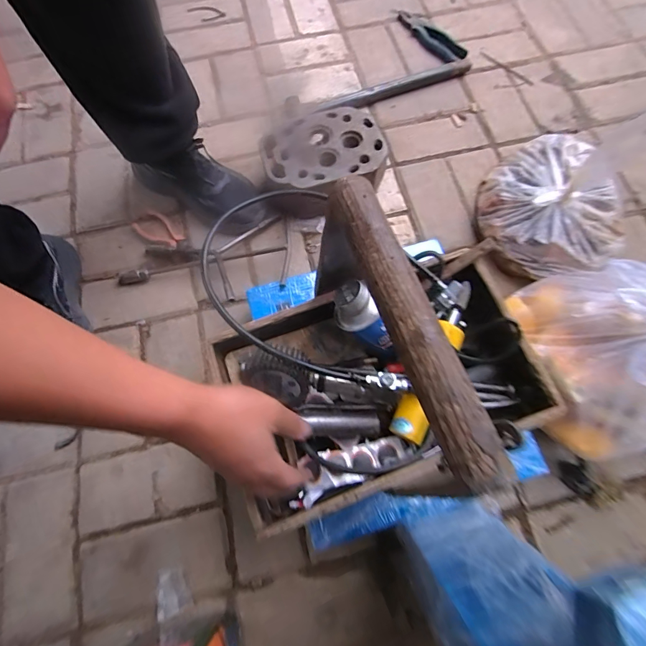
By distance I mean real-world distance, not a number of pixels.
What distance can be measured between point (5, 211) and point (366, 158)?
52.4 cm

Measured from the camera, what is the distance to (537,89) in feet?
2.575

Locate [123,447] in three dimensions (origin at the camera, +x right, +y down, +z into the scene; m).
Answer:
(-0.288, 0.179, 0.556)

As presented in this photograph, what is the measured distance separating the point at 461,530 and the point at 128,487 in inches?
17.20

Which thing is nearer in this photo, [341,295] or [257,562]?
[341,295]

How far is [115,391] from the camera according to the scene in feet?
0.761

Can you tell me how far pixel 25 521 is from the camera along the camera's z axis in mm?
525

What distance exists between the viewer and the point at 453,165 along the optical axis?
715 mm

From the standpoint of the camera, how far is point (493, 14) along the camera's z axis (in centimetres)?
87.4

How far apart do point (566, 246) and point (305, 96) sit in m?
0.566

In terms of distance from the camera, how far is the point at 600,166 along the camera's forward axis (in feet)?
2.162

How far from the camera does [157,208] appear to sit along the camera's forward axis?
2.272ft

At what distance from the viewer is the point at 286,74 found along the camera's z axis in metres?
0.805

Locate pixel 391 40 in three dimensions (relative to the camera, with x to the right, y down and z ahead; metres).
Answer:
(0.149, -0.618, 0.842)

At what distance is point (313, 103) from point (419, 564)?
2.595ft

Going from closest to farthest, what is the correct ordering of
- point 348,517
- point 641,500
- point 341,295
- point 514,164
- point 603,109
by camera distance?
point 341,295 → point 348,517 → point 641,500 → point 514,164 → point 603,109

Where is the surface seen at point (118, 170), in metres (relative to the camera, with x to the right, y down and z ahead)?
(-0.386, -0.287, 0.728)

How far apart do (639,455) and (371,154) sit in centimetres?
60.4

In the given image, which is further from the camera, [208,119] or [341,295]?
[208,119]

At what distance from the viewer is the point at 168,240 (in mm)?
662

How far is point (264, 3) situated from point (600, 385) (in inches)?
40.79

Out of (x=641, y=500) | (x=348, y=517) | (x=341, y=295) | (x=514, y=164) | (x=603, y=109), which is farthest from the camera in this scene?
(x=603, y=109)

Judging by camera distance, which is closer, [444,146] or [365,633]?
[365,633]
